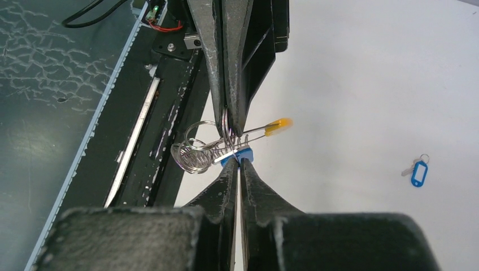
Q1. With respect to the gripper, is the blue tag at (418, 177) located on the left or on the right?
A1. Pretty sure it's right.

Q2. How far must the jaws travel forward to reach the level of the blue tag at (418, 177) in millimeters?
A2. The blue tag at (418, 177) is 127 millimeters ahead.

